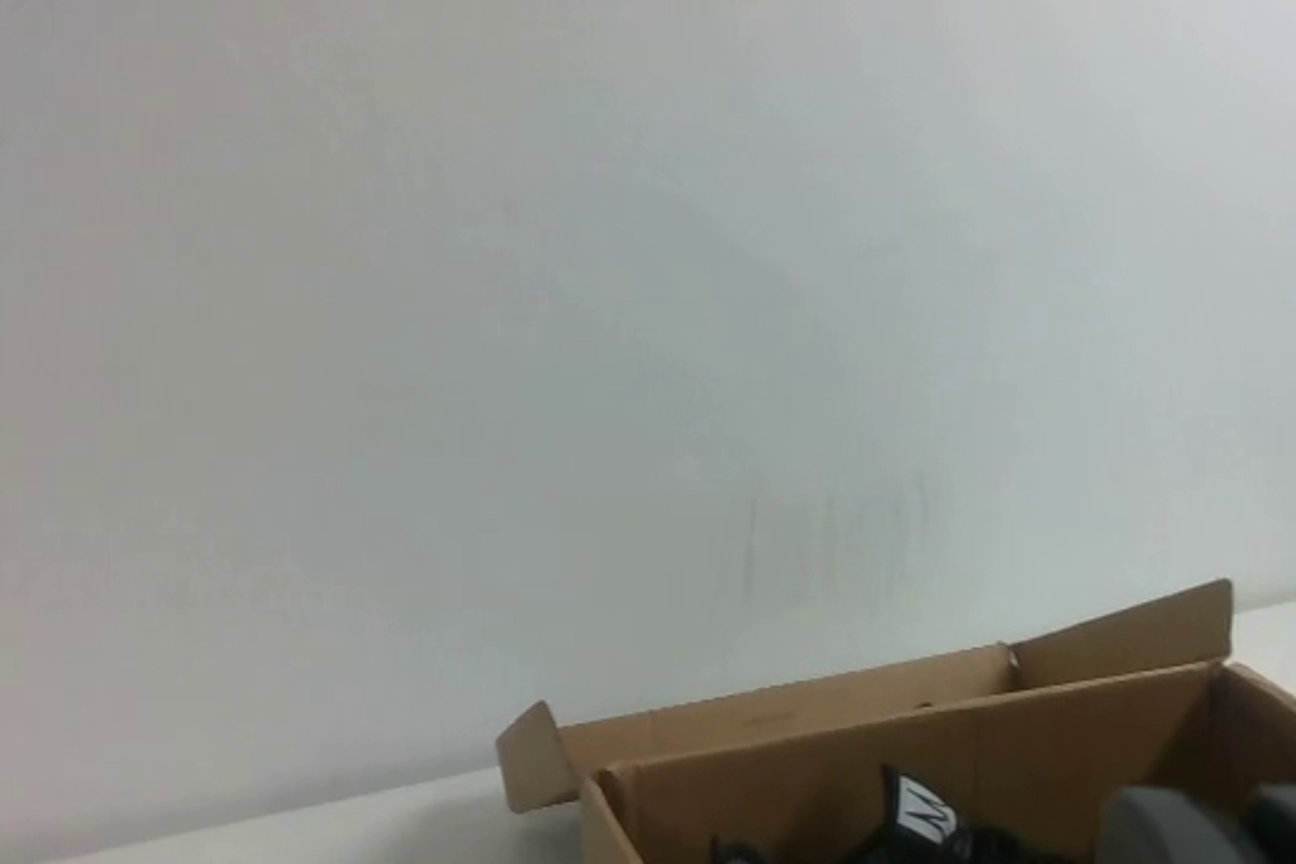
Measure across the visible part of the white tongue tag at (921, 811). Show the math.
Real span: about 2.7 cm
Opposite edges: (896, 798), (953, 827)
Span in the image = sqrt((953 - 896)^2 + (827 - 798)^2) = 64 px
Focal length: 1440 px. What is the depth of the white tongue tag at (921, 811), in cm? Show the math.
Distance = focal length * real span / span in the image = 1440 * 2.7 / 64 = 60.8 cm
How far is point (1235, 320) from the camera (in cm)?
93.0
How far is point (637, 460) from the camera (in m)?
0.82
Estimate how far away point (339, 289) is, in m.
0.72
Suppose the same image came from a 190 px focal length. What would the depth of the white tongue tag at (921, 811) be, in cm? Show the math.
Distance = focal length * real span / span in the image = 190 * 2.7 / 64 = 8.0 cm
